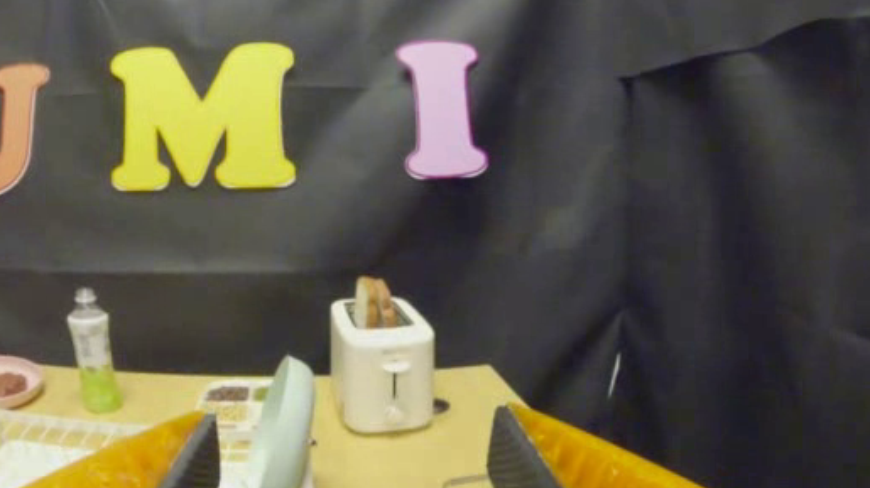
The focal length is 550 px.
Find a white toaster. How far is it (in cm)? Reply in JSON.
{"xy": [377, 355], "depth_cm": 66.7}
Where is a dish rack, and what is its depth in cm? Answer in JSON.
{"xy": [16, 448], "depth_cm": 50.8}
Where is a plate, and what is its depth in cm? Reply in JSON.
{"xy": [0, 363], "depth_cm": 76.7}
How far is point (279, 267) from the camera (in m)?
0.989
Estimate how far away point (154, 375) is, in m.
0.882
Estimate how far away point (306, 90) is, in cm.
100.5
